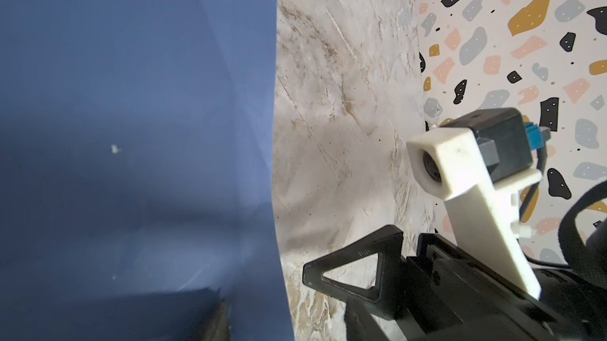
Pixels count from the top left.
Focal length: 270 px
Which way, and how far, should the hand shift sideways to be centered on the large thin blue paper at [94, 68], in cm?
4.8 cm left
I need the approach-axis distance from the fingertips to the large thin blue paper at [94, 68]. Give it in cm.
1.0 cm
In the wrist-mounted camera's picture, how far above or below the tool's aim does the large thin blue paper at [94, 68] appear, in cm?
7.8 cm up
